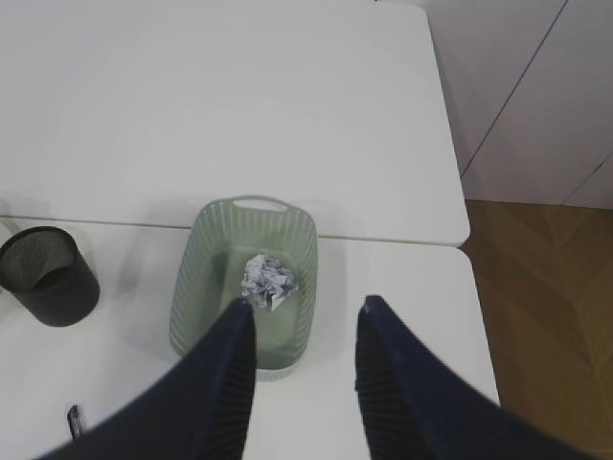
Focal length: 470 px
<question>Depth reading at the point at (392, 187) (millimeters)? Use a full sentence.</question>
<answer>Measured from the camera, the point at (392, 187) is 740mm away.</answer>
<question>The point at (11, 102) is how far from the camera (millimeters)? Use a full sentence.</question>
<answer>The distance from the camera to the point at (11, 102) comes out to 770mm.</answer>
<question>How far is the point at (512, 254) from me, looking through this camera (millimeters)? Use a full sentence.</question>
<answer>The range from the camera to the point at (512, 254) is 1506mm.</answer>
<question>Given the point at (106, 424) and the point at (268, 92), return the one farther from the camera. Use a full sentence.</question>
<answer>Checking the point at (106, 424) against the point at (268, 92), the farther from the camera turns out to be the point at (268, 92).</answer>
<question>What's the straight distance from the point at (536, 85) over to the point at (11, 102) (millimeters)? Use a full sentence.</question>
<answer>The straight-line distance between the point at (536, 85) and the point at (11, 102) is 1123mm.</answer>
